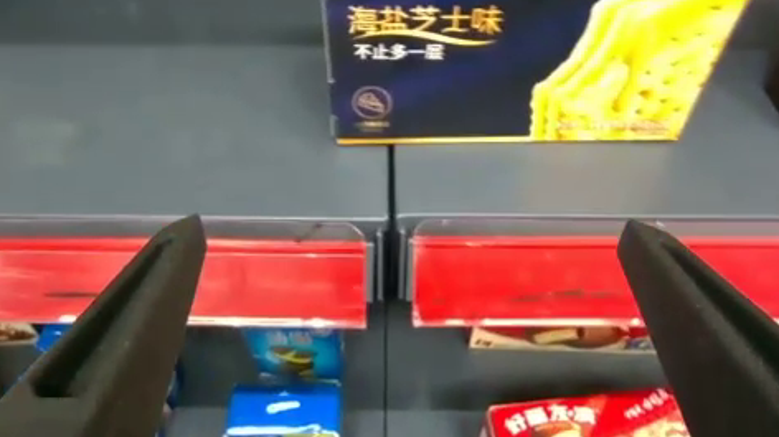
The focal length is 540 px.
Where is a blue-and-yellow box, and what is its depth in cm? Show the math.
Position in the image: (283, 426)
Edge pixels: (226, 432), (339, 432)
Apparent size = 339 − 226 = 113 px
Actual size ≈ 10.0 cm
Depth = focal length × actual size ÷ apparent size = 540 × 10.0 ÷ 113 = 47.8 cm
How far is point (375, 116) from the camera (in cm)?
25.0
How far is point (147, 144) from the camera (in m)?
0.263
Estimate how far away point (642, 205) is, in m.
0.234
